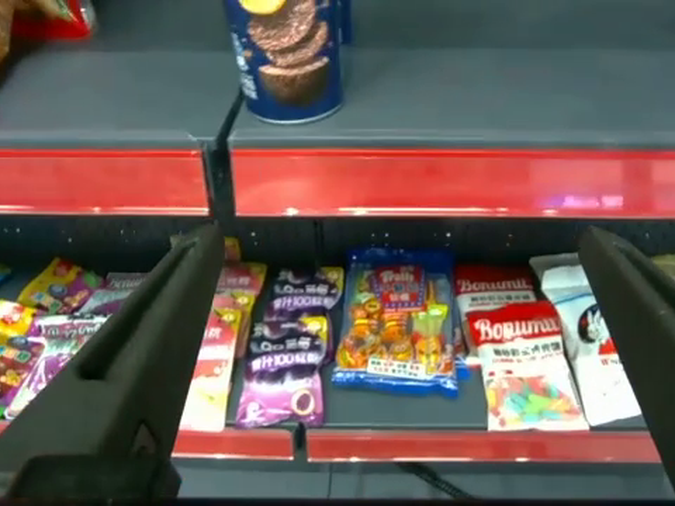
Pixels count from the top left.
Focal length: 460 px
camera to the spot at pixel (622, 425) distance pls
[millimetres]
approximately 544 millimetres

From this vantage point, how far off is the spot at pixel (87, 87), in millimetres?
approximately 347 millimetres

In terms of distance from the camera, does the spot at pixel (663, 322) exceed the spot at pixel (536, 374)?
no

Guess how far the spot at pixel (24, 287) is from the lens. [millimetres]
approximately 774 millimetres

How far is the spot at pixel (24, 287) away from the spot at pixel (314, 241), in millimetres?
approximately 475 millimetres

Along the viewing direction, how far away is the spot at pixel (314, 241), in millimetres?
approximately 732 millimetres

